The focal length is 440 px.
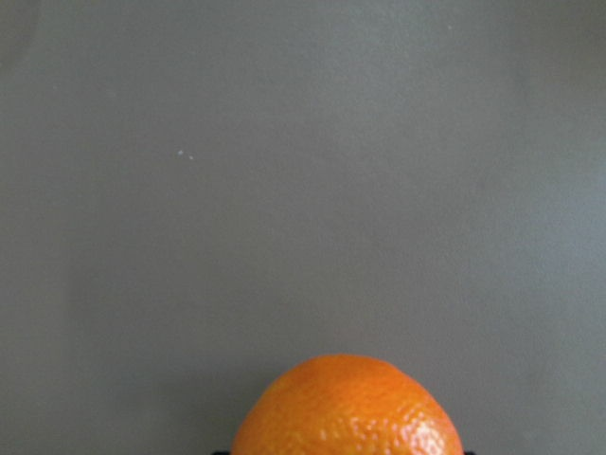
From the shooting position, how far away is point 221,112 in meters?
0.181

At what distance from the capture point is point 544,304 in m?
0.174

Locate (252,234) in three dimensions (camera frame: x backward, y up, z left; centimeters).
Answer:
(-17.6, -0.4, 2.1)

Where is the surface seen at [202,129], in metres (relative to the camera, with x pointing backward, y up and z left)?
(-0.180, 0.040, 0.042)

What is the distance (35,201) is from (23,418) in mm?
85

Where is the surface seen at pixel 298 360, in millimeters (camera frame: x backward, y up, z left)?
(-171, -53, 2)

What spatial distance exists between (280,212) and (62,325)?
9.7 cm

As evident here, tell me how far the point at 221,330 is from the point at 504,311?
113 millimetres

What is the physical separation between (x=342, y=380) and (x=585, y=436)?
111mm

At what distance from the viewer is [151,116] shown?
18.1 cm

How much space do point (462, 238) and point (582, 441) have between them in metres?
0.091

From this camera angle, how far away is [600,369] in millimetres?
172

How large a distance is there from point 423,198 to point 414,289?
0.037 metres

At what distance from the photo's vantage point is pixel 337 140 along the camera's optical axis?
0.181 m

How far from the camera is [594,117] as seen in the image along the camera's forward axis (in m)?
0.183

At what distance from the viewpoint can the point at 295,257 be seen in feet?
0.576

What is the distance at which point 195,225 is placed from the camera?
176 mm

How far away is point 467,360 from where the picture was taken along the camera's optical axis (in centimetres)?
17.2
